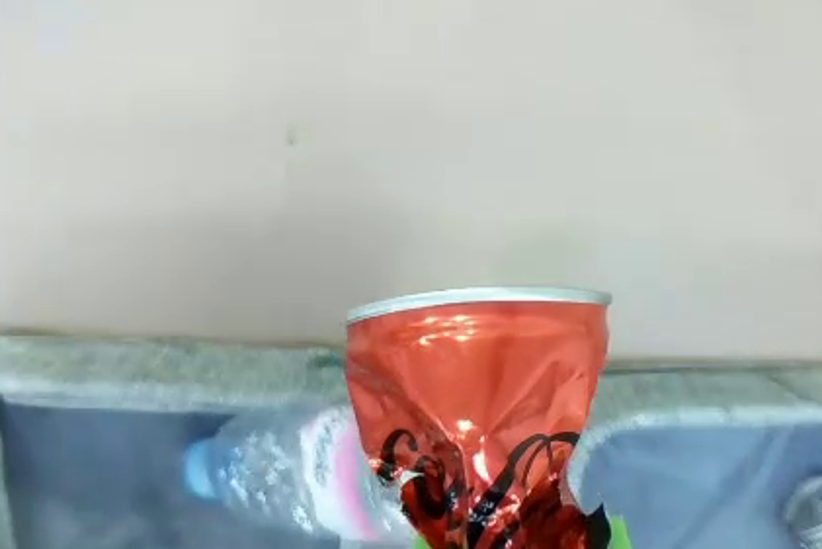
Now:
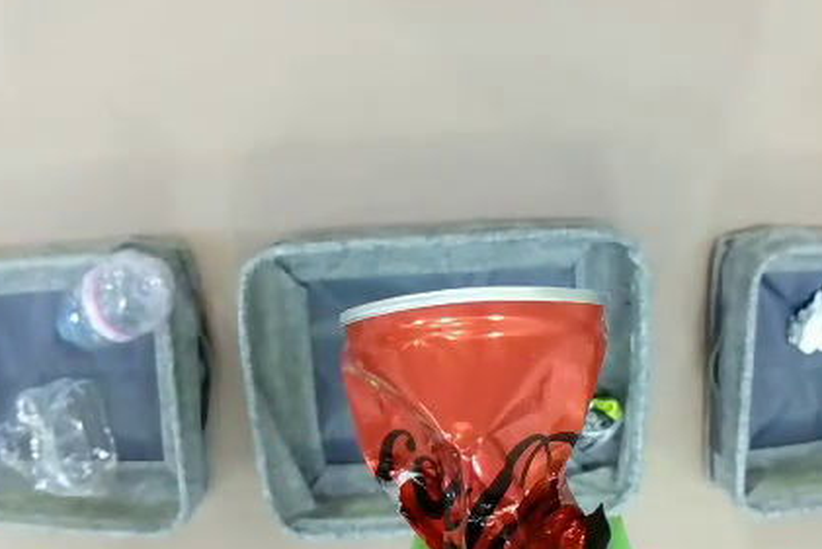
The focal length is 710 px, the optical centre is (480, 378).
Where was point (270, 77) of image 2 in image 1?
[557, 129]
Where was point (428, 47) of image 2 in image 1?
[761, 129]
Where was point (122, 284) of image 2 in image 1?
hidden
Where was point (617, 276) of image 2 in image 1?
out of view
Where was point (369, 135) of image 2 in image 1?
[683, 236]
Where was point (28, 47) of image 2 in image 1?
[145, 12]
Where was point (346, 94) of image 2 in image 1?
[659, 174]
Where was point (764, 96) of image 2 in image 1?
out of view
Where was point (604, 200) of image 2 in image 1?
out of view
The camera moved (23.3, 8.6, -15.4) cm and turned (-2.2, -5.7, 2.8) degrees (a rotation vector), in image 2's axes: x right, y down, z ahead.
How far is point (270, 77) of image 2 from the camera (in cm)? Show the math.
In image 1: (557, 129)
Lens distortion: too large to triangulate
Depth ~ 50.4 cm
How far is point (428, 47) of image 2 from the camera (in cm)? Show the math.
In image 1: (761, 129)
Lens distortion: too large to triangulate
Depth ~ 50.7 cm
